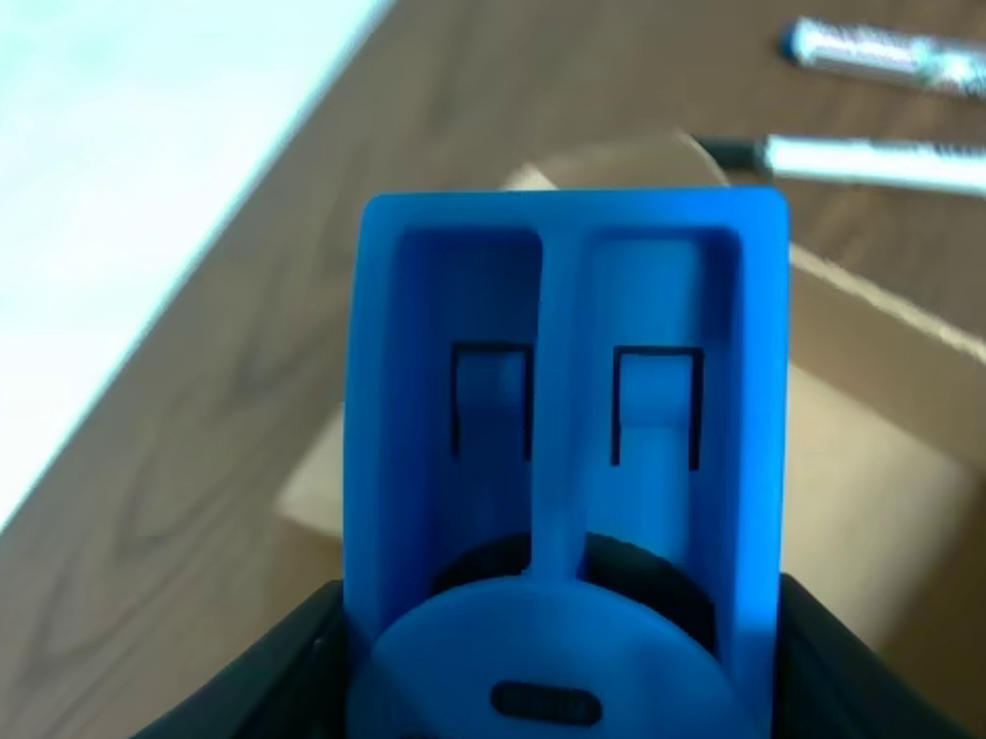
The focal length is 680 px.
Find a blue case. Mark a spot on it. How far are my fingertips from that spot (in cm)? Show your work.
Where the fingertips would meet: pixel (536, 618), depth: about 9.5 cm
Blue case: pixel (568, 359), depth: about 7.8 cm
Forward = object depth - fingertip depth = 7.8 - 9.5 = -1.7 cm
Right of the fingertips: about 0.4 cm
Down from the fingertips: about -3.6 cm
Distance = sqrt(forward^2 + right^2 + down^2) = sqrt((-1.7)^2 + 0.4^2 + (-3.6)^2) = 4.0 cm
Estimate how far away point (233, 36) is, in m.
0.433
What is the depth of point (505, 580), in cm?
7.7
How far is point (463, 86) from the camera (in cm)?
39.7
